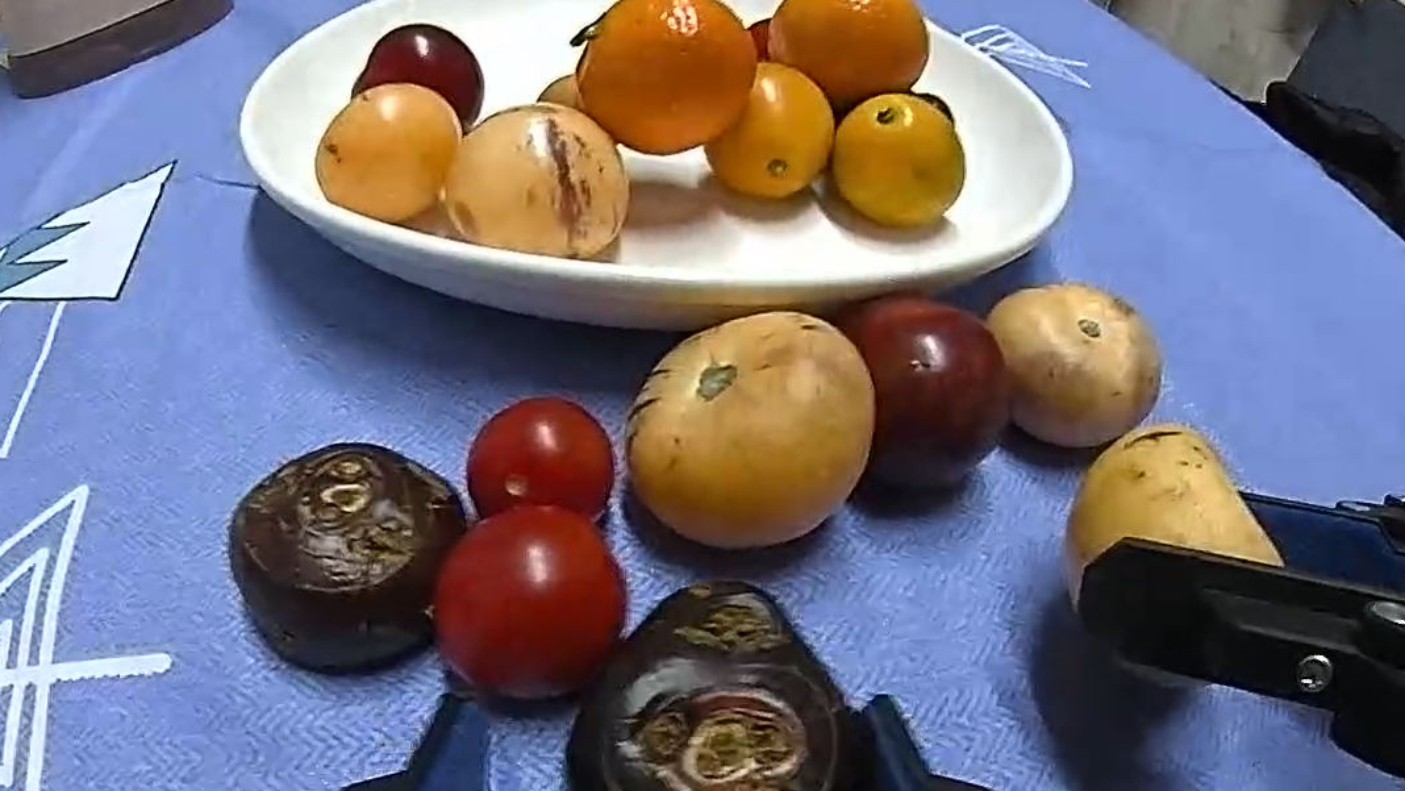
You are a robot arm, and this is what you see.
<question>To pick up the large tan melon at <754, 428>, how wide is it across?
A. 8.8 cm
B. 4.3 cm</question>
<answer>B</answer>
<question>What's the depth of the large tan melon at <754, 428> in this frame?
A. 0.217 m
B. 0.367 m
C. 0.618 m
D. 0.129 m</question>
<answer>D</answer>
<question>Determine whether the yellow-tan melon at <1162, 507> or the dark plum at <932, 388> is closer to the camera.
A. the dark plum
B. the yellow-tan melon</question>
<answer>B</answer>
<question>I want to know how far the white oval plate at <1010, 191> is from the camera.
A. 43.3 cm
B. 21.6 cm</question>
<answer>B</answer>
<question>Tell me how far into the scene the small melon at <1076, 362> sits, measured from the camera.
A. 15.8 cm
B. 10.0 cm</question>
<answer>A</answer>
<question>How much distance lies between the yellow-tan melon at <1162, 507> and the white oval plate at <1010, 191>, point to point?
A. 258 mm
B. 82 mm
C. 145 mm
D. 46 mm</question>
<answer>C</answer>
